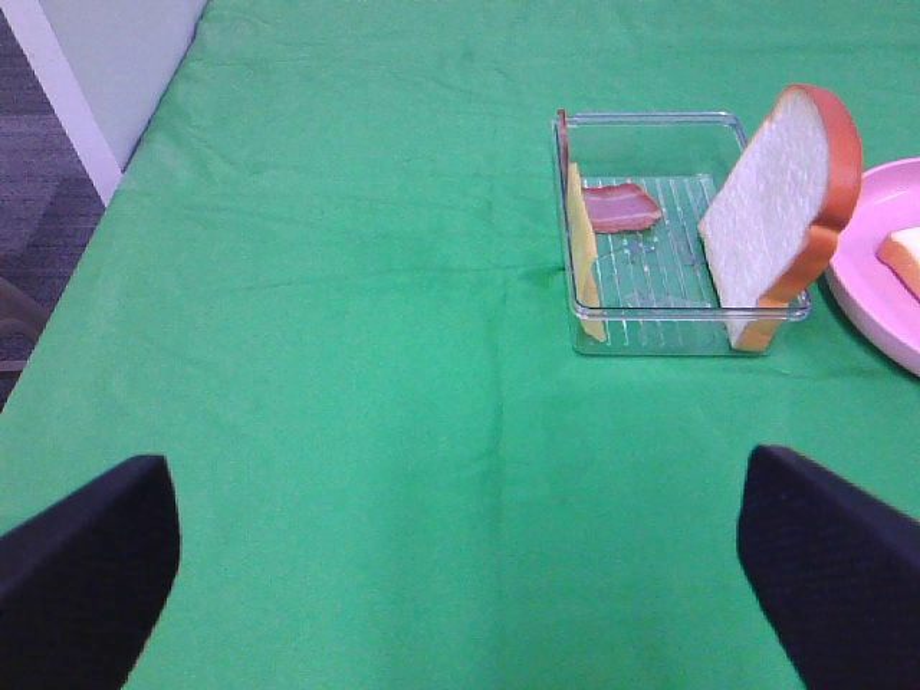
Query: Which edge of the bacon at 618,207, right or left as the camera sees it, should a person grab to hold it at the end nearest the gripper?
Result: left
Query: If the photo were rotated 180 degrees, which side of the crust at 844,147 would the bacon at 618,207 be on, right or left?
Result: right
